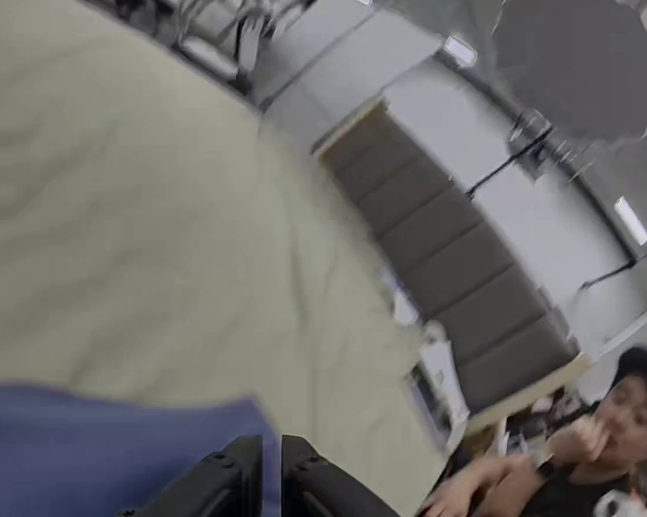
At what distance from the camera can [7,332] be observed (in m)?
0.116

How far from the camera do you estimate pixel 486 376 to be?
2.732 ft

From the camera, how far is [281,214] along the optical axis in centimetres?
55.7

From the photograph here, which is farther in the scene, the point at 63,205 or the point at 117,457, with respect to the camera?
the point at 63,205

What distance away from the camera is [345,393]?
1.193 feet

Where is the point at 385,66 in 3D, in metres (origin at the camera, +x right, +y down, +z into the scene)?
(0.603, -1.726, 2.682)

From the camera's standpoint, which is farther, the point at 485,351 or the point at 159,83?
the point at 485,351

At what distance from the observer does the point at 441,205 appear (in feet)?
3.356

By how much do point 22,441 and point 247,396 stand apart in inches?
6.59

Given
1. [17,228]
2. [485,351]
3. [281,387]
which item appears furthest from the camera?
[485,351]

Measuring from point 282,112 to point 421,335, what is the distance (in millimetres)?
3062

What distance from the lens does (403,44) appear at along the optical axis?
2642 millimetres

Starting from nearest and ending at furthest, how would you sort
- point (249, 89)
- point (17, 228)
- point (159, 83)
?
point (17, 228), point (159, 83), point (249, 89)

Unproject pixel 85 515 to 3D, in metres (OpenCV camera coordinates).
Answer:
(-0.102, 0.113, 0.089)

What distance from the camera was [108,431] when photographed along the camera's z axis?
13.1 cm

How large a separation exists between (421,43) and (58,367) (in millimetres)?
3292

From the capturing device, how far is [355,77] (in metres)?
2.838

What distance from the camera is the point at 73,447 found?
0.358ft

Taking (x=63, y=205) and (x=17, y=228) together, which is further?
(x=63, y=205)

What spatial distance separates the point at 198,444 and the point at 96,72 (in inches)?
20.47

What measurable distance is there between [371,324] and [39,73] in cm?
63.0

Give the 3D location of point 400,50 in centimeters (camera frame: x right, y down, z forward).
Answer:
(75.2, -190.0, 264.6)

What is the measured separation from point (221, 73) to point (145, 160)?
2284 mm
